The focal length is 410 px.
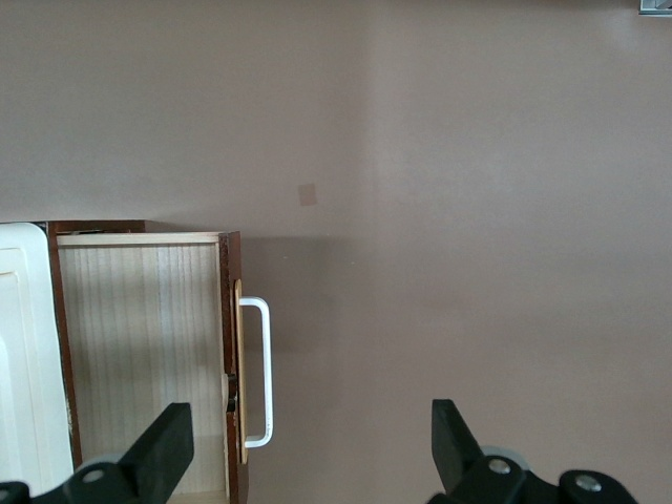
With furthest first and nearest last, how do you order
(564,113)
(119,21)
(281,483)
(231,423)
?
(281,483)
(564,113)
(119,21)
(231,423)

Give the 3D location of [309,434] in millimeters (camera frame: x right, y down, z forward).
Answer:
(-46, 270, 623)

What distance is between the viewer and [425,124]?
58.0 centimetres

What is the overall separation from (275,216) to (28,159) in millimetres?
345

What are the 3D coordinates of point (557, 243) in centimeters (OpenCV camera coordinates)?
(32.8, -2.3, 61.0)

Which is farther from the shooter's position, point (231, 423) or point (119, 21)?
point (119, 21)

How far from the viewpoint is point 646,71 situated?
1.933 ft

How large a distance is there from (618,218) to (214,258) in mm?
586

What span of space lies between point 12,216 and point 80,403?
1.044 ft

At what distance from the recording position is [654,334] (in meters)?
0.635

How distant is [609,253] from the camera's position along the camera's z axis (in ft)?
2.023

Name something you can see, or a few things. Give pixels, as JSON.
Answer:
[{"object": "white loop handle", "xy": [260, 372]}]

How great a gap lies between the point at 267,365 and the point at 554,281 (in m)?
0.447

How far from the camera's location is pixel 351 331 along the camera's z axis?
608 millimetres

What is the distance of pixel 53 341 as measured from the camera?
366 millimetres

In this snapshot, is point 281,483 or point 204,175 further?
point 281,483

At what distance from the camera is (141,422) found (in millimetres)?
452

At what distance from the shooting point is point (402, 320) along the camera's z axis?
61.0 cm
